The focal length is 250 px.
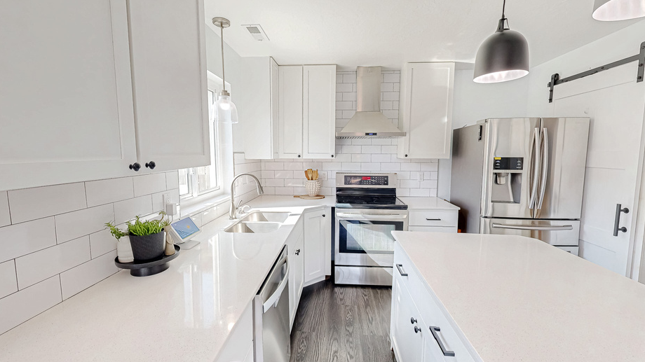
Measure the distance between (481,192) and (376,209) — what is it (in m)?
0.98

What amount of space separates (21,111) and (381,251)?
2.57 metres

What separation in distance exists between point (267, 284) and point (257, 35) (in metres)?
1.89

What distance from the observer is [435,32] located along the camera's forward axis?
6.60 feet

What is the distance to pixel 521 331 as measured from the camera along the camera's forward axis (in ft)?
2.42

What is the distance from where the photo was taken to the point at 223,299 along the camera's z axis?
2.99ft

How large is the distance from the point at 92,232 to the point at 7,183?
0.63m

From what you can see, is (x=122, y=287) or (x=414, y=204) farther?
(x=414, y=204)

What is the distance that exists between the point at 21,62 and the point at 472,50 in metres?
2.92

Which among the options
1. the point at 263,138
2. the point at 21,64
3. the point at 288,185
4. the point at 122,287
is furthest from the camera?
the point at 288,185

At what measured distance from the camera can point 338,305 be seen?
2364 mm

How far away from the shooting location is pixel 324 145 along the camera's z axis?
2835 mm

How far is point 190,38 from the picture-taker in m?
1.10

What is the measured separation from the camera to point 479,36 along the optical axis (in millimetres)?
2082

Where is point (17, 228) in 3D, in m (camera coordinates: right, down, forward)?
(-0.92, 0.14, 0.77)

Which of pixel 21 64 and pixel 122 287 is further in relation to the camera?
pixel 122 287

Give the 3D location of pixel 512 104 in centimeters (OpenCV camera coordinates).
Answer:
(221, -89, 296)

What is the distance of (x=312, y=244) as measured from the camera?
2.53 m

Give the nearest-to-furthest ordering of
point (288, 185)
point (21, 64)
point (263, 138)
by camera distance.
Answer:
1. point (21, 64)
2. point (263, 138)
3. point (288, 185)

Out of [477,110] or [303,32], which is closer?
[303,32]

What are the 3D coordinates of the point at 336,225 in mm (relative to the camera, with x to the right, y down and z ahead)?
(139, 464, 2646)

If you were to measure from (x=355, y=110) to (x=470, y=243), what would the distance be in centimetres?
205

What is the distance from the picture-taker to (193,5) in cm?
112
